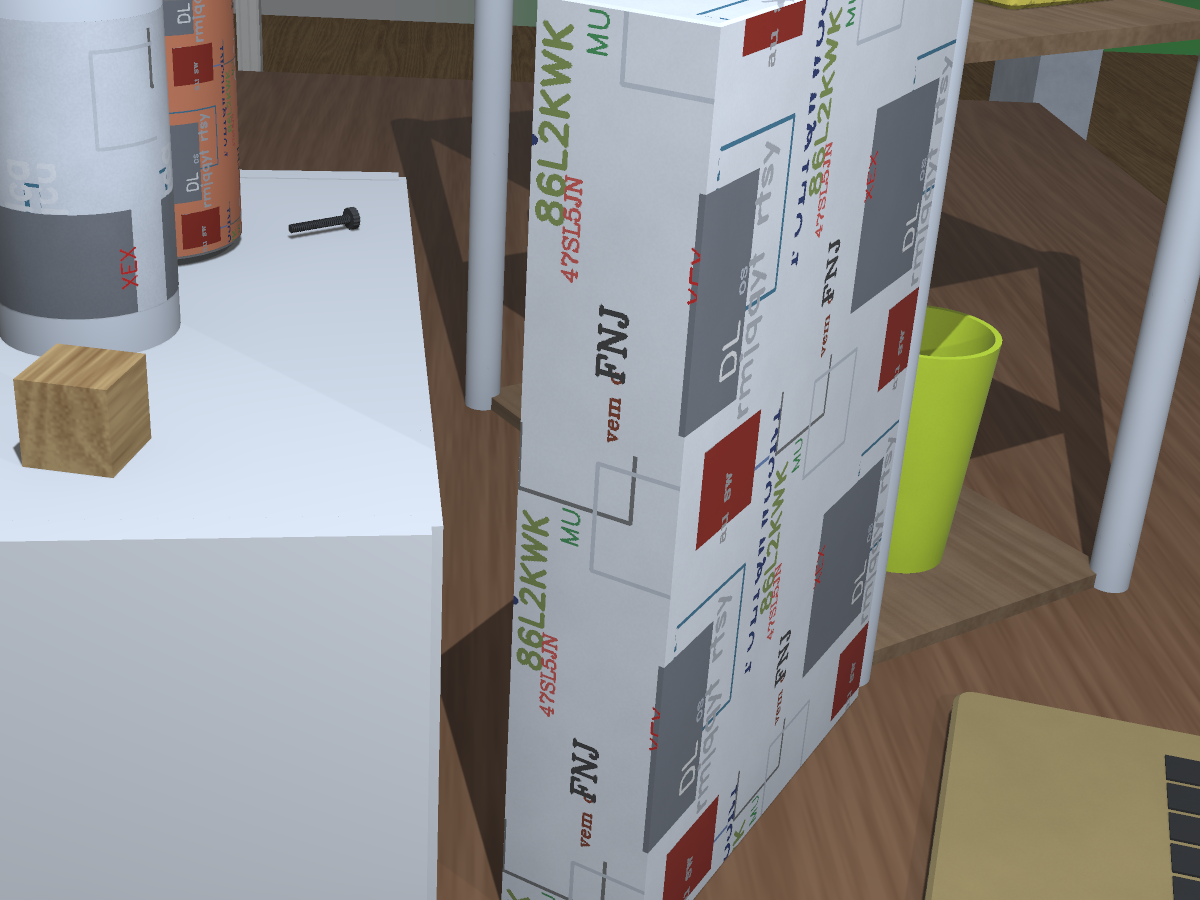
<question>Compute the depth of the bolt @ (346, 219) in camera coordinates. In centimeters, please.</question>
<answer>70.9</answer>
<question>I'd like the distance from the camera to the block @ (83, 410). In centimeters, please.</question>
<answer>48.4</answer>
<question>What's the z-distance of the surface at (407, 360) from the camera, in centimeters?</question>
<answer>58.7</answer>
